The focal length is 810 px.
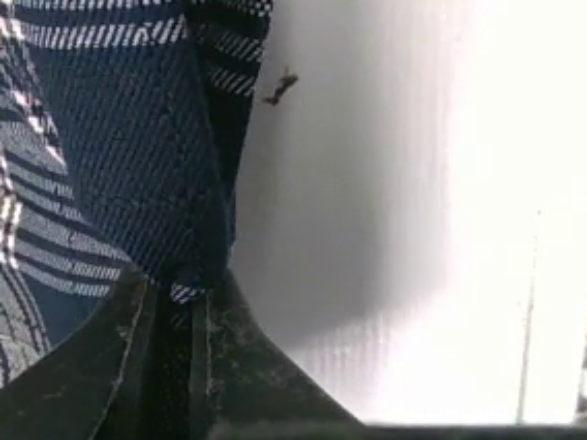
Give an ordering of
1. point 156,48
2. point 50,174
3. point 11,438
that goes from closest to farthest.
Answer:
1. point 11,438
2. point 156,48
3. point 50,174

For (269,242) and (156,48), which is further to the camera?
(269,242)

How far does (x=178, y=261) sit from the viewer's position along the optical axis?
12.5cm

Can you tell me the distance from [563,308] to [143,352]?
0.552ft

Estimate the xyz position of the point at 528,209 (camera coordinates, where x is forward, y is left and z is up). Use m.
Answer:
(0.230, -0.064, 0.003)

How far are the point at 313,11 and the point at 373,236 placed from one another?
0.068 meters

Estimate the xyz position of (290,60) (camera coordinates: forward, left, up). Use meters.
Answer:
(0.228, 0.001, 0.045)

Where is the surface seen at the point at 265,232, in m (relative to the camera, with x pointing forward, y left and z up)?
(0.251, 0.009, -0.003)

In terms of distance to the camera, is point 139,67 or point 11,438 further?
point 139,67

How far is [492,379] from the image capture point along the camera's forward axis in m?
0.250

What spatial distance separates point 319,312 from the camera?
0.838ft

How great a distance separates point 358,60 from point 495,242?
64 mm

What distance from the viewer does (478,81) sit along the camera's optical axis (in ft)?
0.716

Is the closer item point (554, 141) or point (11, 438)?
point (11, 438)

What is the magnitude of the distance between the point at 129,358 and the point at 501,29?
0.152m

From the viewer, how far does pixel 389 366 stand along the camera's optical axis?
0.840 feet

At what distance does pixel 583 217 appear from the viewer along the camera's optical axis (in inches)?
8.97

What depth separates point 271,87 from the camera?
0.232 m

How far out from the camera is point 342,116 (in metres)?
0.230

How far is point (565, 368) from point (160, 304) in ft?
0.527

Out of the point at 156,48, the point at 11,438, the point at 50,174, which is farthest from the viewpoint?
the point at 50,174

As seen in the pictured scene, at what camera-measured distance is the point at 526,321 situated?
9.51 inches

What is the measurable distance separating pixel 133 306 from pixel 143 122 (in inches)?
1.08
